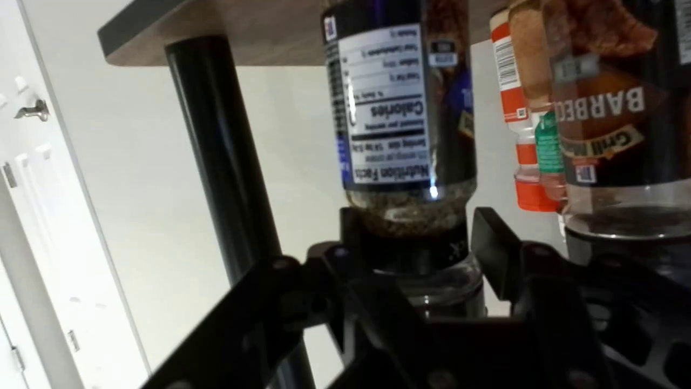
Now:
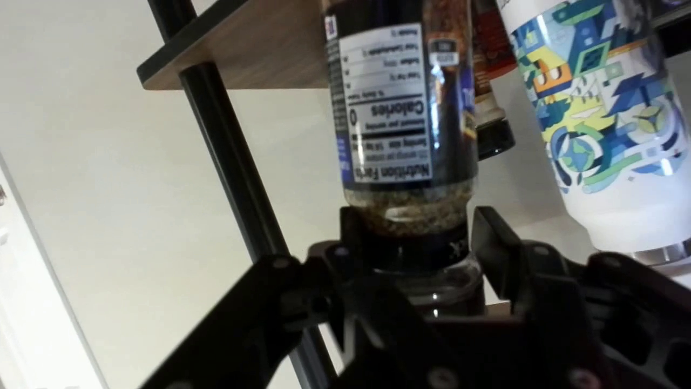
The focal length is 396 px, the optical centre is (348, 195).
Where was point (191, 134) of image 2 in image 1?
hidden
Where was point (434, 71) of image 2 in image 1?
moved
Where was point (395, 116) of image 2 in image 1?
moved
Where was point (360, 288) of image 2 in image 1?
on the gripper
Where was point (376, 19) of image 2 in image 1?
moved
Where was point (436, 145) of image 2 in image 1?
moved
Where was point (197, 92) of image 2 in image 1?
[188, 78]
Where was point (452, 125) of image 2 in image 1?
moved
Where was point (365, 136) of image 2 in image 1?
moved
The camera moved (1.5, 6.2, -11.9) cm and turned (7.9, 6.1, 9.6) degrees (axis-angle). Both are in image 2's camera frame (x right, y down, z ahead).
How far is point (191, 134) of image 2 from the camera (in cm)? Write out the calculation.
Match in image 1: hidden, so can't triangulate
Depth ≈ 82.4 cm
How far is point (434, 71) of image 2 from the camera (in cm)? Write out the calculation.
Match in image 1: it moved, so can't triangulate
Depth ≈ 12.8 cm
